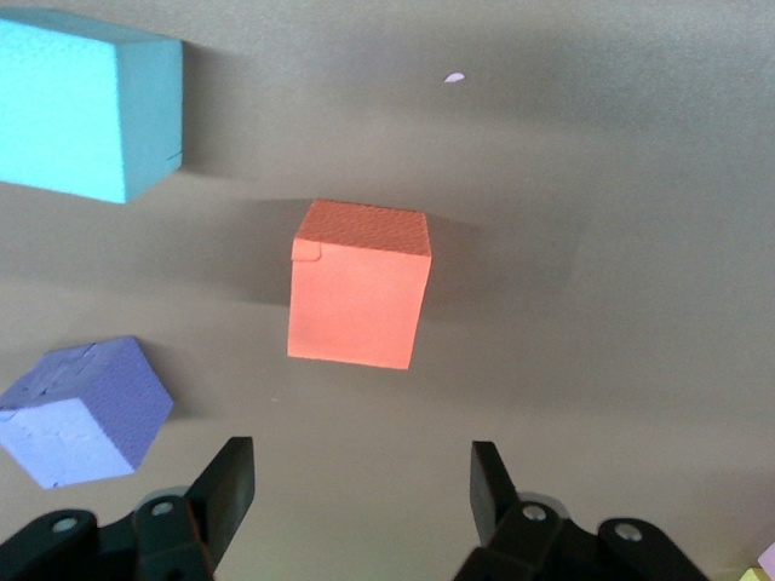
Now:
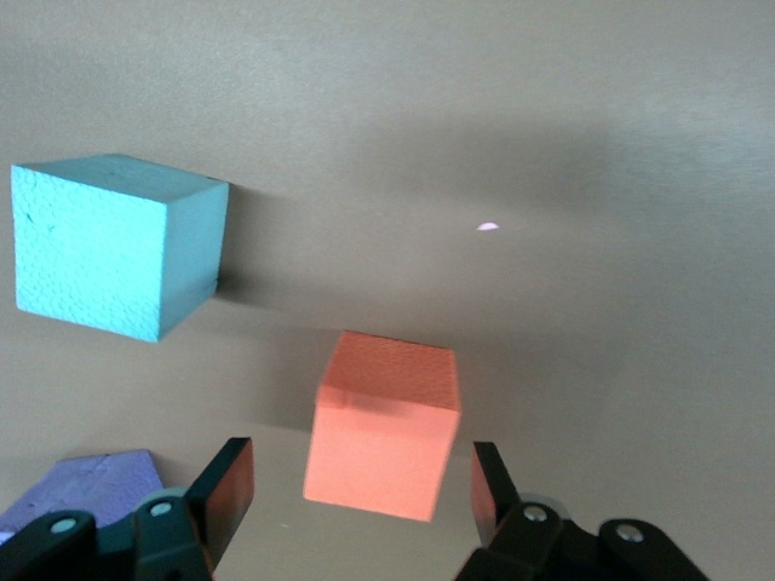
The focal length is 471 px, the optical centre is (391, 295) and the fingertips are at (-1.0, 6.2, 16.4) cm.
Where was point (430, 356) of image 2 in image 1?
[402, 217]
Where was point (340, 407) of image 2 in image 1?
[315, 260]
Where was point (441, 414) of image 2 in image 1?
[414, 261]
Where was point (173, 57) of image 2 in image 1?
out of view
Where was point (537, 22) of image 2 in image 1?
out of view
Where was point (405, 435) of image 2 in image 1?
[380, 283]
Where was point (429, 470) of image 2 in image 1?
[405, 316]
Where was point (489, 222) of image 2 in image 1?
[457, 72]
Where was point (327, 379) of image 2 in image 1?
[300, 234]
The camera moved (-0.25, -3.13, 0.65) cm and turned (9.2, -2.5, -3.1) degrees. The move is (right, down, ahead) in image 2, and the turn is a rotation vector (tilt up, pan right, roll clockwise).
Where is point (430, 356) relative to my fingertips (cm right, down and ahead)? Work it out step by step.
Same point in image 1: (402, 217)
Lens distortion: small
Without the rotation = (402, 217) rotated by (-9.2, 2.5, 3.1) degrees = (424, 294)
Shift in y = 294 - 356 = -62 px
Pixels from centre = 294 - 295 = -1 px
Depth = (focal length * move down - pixels from centre * move ahead) / shift = (471 * (-3.13) - (-1) * 0.65) / (-62) = (-1474.23 - (-0.65)) / (-62) = -1473.58 / (-62) = 23.8 cm
Right of the camera = (x - centre x) * depth / focal length = (430 - 391) * 23.8 / 471 = 2.0 cm
Down from the camera = (y - centre y) * depth / focal length = (356 - 295) * 23.8 / 471 = 3.1 cm
Offset = (right, down, depth) - fingertips = (2.0, 3.1, 23.8) - (-1.0, 6.2, 16.4) = (3.0, -3.1, 7.4) cm
Between the fingers? no
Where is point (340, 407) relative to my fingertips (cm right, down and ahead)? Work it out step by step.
Same point in image 1: (315, 260)
Lens distortion: small
Without the rotation = (315, 260) rotated by (-9.2, 2.5, 3.1) degrees = (336, 332)
Shift in y = 332 - 407 = -75 px
Pixels from centre = 332 - 295 = 37 px
Depth = (focal length * move down - pixels from centre * move ahead) / shift = (471 * (-3.13) - 37 * 0.65) / (-75) = (-1474.23 - 24.05) / (-75) = -1498.28 / (-75) = 20.0 cm
Right of the camera = (x - centre x) * depth / focal length = (340 - 391) * 20.0 / 471 = -2.2 cm
Down from the camera = (y - centre y) * depth / focal length = (407 - 295) * 20.0 / 471 = 4.8 cm
Offset = (right, down, depth) - fingertips = (-2.2, 4.8, 20.0) - (-1.0, 6.2, 16.4) = (-1.2, -1.4, 3.6) cm
Between the fingers? no
